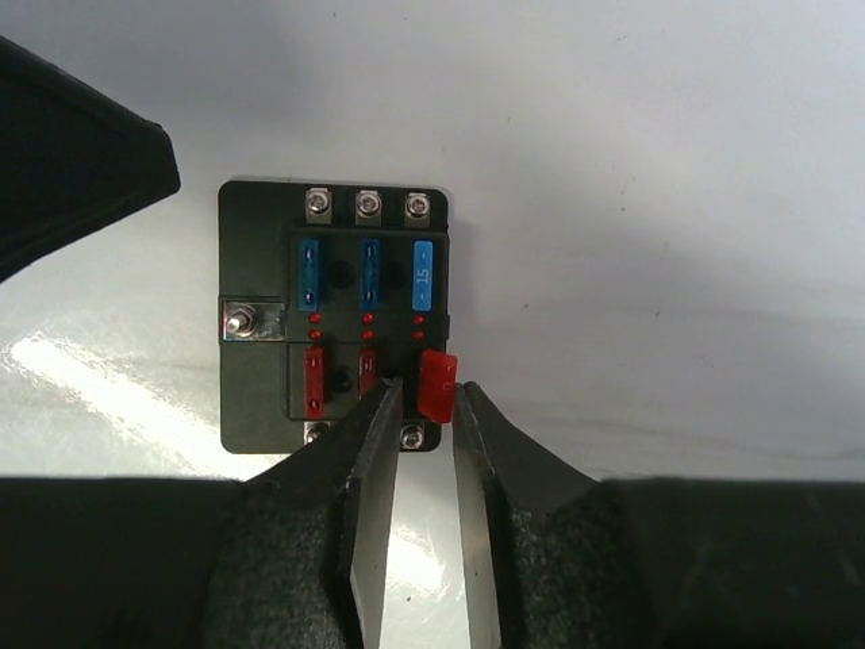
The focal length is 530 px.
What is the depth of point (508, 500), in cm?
6.5
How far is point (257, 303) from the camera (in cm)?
16.4
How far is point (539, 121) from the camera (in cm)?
17.5
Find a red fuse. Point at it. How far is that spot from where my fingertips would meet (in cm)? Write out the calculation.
Where the fingertips would meet: at (416, 392), depth ≈ 14.9 cm
Red fuse: at (437, 392), depth ≈ 14.6 cm
Forward = object depth - fingertip depth = 14.6 - 14.9 = -0.3 cm
Right of the fingertips ≈ 0.6 cm
Down from the fingertips ≈ 0.0 cm
Straight-line distance = sqrt(forward^2 + right^2 + down^2) = sqrt((-0.3)^2 + 0.6^2 + 0.0^2) = 0.7 cm
